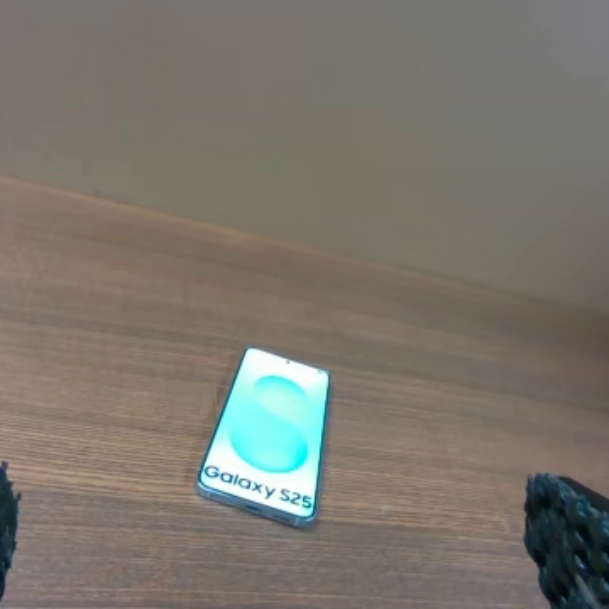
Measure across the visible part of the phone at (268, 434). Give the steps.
Real size ≈ 6.8 cm
Edge pixels: (220, 418), (321, 452)
Size in pixels = sqrt((321 - 220)^2 + (452 - 418)^2) = 107 px
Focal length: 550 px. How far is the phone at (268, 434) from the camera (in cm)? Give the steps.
Distance from the camera = focal length * real size / size in pixels = 550 * 6.8 / 107 = 35.0 cm
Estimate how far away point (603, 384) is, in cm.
57.1
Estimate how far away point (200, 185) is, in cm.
58.6
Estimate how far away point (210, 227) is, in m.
0.604
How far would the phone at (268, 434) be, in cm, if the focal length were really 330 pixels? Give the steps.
Distance from the camera = focal length * real size / size in pixels = 330 * 6.8 / 107 = 21.0 cm
